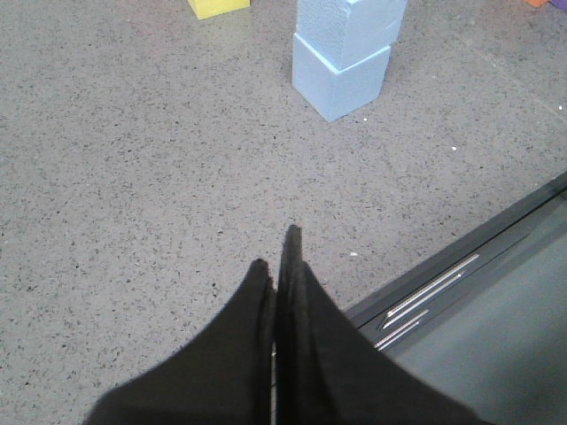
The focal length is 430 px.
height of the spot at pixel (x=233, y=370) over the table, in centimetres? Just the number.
22.7

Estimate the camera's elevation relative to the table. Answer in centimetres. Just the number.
29.7

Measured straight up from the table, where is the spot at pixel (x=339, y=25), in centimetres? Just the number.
9.9

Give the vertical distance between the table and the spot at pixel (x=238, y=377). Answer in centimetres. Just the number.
22.8

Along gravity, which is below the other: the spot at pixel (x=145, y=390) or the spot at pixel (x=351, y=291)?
spot at pixel (x=351, y=291)

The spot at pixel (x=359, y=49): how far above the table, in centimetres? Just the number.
7.2

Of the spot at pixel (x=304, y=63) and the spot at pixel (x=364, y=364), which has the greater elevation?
spot at pixel (x=364, y=364)

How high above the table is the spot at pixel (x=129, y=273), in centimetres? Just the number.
0.0

